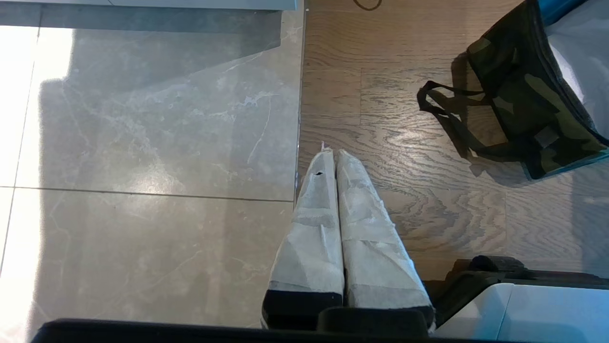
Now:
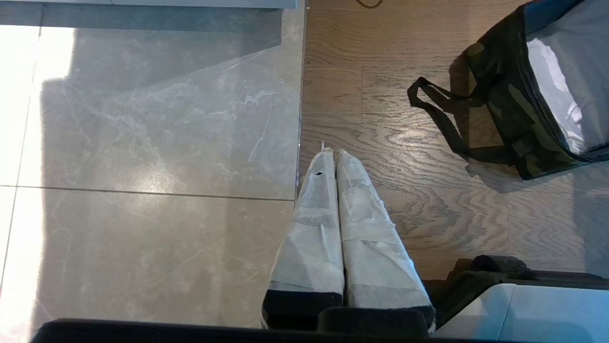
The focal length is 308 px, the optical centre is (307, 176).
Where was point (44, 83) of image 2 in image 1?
[43, 83]
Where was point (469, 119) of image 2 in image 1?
[467, 121]
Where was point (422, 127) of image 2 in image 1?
[421, 128]
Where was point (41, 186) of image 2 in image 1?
[39, 186]
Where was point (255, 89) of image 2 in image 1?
[254, 91]
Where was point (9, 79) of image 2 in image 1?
[7, 79]
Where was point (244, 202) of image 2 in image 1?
[243, 203]
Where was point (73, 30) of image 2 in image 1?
[72, 31]
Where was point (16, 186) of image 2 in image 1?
[14, 186]
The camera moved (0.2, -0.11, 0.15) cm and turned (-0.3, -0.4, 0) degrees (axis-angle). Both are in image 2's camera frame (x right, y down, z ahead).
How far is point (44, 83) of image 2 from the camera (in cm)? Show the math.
In image 1: (43, 83)
Lens distortion: small
Without the rotation = (43, 83) rotated by (0.3, 0.4, 0) degrees = (46, 82)
Shift in x = 46 - 44 = 2 px, too small to triangulate
Estimated depth ≈ 67.8 cm
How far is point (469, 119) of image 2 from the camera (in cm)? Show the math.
In image 1: (467, 121)
Lens distortion: small
Without the rotation = (467, 121) rotated by (0.3, 0.4, 0) degrees = (470, 119)
Shift in x = 470 - 469 = 1 px, too small to triangulate
Estimated depth ≈ 64.8 cm
